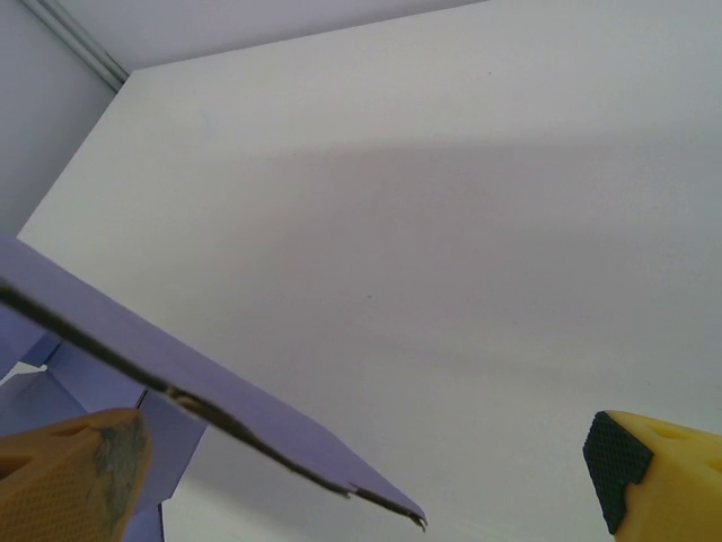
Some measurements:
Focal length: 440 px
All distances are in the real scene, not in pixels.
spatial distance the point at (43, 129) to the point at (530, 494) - 784 mm.
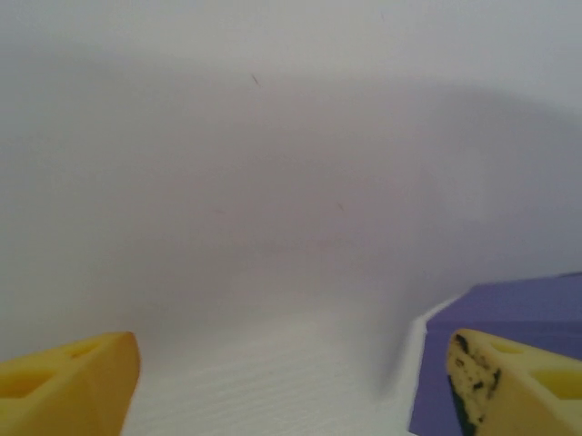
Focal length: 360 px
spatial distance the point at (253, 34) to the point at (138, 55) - 46 mm.
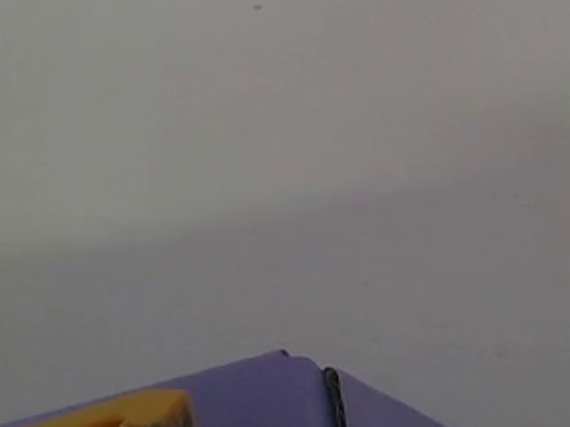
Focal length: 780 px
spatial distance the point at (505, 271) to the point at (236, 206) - 85 mm.
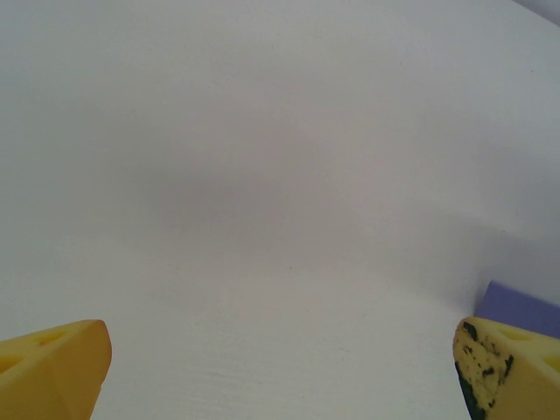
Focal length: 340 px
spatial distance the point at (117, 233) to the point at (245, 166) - 97 mm.
